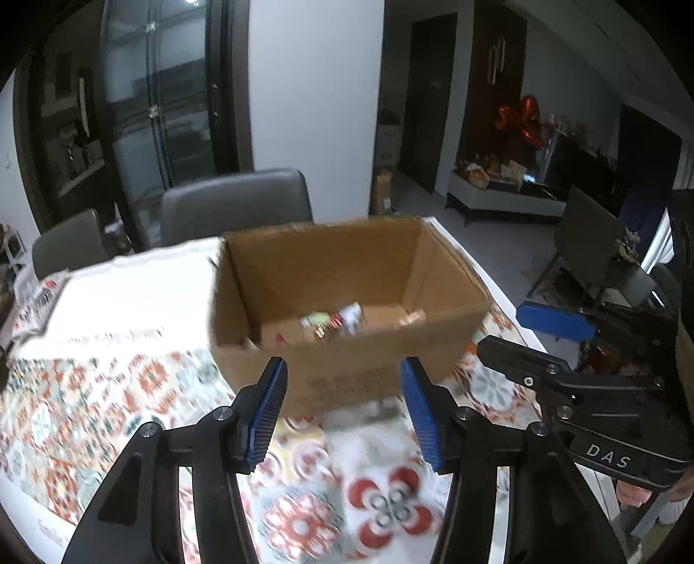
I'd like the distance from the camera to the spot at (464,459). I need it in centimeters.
5.9 cm.
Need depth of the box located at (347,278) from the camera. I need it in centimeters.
33.7 cm.
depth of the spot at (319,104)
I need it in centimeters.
98.1 cm.
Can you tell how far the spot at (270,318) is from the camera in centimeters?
35.3 cm.
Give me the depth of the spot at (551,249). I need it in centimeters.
204.8 cm.
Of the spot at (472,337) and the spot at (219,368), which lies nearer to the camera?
The spot at (219,368).
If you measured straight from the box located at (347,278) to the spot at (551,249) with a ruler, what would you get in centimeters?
272.7 cm.
